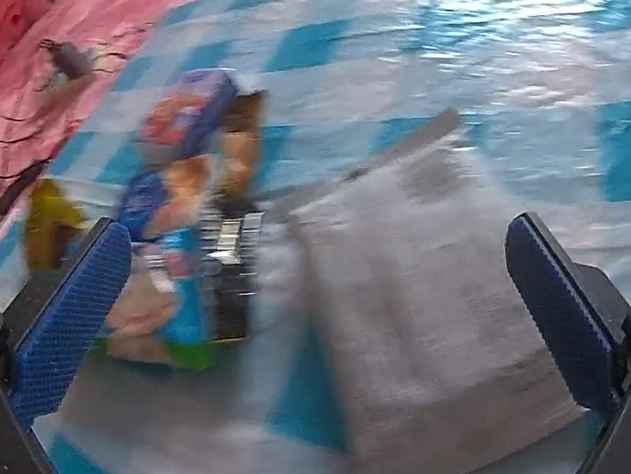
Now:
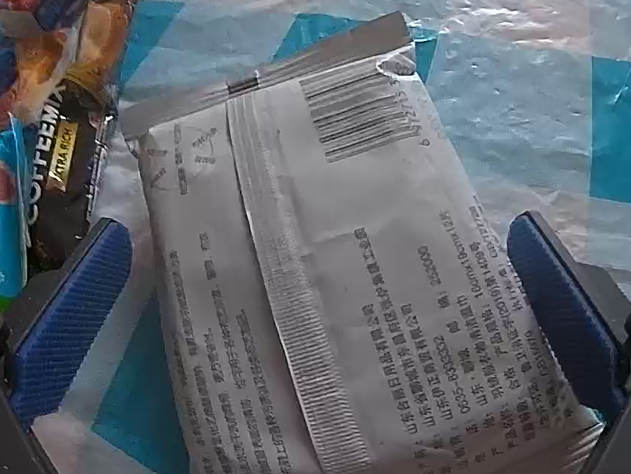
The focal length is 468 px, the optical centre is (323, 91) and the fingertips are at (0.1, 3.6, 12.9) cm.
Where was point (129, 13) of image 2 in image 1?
[259, 137]
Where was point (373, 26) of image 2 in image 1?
[437, 119]
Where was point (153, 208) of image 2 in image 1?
[306, 260]
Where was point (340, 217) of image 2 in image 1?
[432, 239]
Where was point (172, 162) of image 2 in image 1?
[315, 228]
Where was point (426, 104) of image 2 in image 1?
[480, 163]
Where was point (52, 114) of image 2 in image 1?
[214, 214]
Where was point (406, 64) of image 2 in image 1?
[463, 140]
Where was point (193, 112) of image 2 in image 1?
[322, 197]
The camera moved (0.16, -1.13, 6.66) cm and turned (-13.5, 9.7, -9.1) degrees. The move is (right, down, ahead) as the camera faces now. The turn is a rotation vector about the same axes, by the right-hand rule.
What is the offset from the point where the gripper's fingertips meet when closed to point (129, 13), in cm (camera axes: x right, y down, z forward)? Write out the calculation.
In image 1: (259, 137)
Lens distortion: too large to triangulate
Depth by eye ~ 17.6 cm
Right of the camera ~ -7.8 cm
Down from the camera ~ -3.2 cm
From the fingertips = (right, down, depth) - fingertips = (-7.8, -3.2, 17.6) - (0.1, 3.6, 12.9) = (-7.9, -6.8, 4.7) cm
Is that point where the fingertips would close? no
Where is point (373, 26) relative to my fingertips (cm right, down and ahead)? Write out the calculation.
In image 1: (437, 119)
Lens distortion: too large to triangulate
Depth by eye ~ 14.8 cm
Right of the camera = (x - centre x) * depth / focal length = (373 - 323) * 14.8 / 468 = 1.6 cm
Down from the camera = (y - centre y) * depth / focal length = (26 - 91) * 14.8 / 468 = -2.1 cm
From the fingertips = (right, down, depth) - fingertips = (1.6, -2.1, 14.8) - (0.1, 3.6, 12.9) = (1.5, -5.7, 1.9) cm
Is that point where the fingertips would close? no
